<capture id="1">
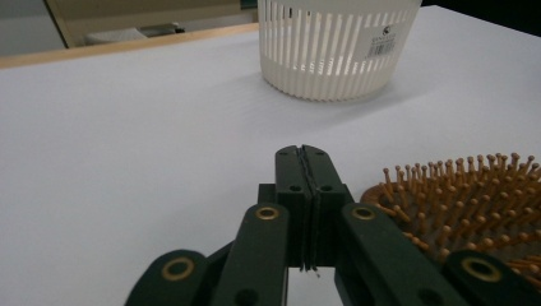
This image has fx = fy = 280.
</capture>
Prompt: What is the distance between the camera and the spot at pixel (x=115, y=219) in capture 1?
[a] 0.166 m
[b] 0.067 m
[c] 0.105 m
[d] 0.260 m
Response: a

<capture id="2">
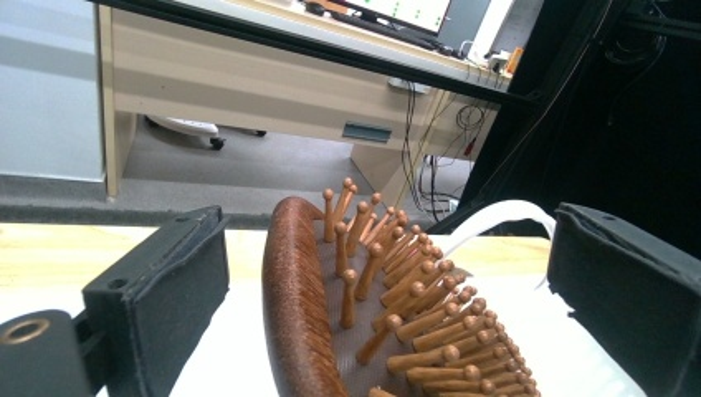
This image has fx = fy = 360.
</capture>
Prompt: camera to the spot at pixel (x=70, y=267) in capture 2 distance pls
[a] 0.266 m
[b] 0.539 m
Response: a

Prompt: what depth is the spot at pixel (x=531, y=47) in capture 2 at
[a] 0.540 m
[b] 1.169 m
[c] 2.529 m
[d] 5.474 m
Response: b

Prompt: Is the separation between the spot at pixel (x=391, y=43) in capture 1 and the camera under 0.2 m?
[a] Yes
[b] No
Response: b

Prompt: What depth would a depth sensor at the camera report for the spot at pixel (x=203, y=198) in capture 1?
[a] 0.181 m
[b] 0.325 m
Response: a

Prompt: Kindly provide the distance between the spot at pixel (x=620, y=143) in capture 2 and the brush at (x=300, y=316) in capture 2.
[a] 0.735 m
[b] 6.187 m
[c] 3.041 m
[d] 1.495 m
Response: d

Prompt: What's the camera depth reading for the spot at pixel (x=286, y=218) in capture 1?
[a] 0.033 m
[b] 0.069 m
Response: b

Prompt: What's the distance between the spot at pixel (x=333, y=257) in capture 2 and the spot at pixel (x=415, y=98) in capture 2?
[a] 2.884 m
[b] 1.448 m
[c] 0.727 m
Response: b

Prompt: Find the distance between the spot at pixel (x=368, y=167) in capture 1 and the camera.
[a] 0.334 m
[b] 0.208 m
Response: b

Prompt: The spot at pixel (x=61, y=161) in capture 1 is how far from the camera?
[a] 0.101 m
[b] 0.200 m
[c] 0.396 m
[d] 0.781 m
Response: b

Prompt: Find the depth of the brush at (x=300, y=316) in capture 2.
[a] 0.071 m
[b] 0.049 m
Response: a

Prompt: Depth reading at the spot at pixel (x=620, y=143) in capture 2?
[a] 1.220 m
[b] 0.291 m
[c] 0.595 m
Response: a

